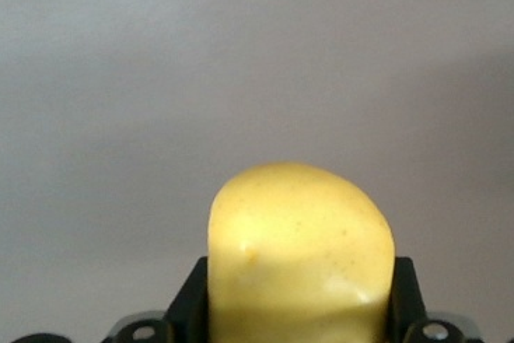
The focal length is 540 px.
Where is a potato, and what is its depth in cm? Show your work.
Position in the image: (299, 301)
Edges: (207, 297), (388, 302)
Size in pixels = √((388 - 207)² + (302 - 297)²) = 181 px
Actual size ≈ 4.4 cm
Distance from the camera = focal length · actual size / size in pixels = 540 · 4.4 / 181 = 13.1 cm
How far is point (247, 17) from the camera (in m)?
0.35
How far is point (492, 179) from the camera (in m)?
0.36
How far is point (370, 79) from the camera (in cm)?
35.2
